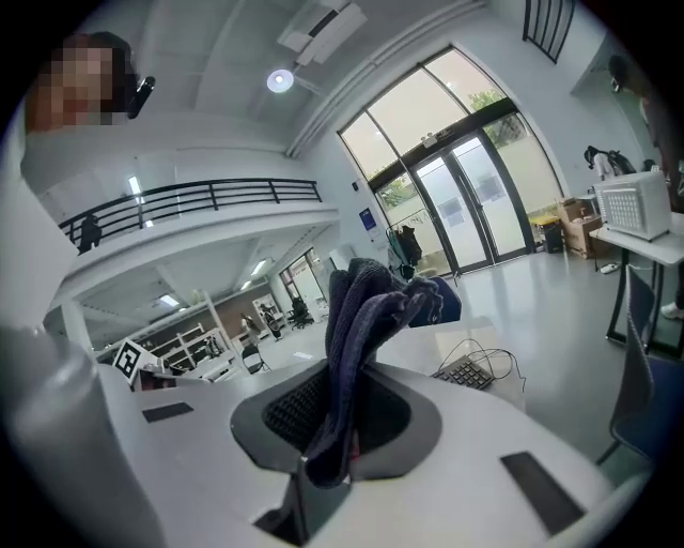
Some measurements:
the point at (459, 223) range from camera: 2612 millimeters
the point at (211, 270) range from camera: 3232 millimeters
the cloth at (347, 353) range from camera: 89 millimeters
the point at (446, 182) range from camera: 2501 millimeters
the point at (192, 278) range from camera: 2999 millimeters
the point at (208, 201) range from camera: 2133 millimeters
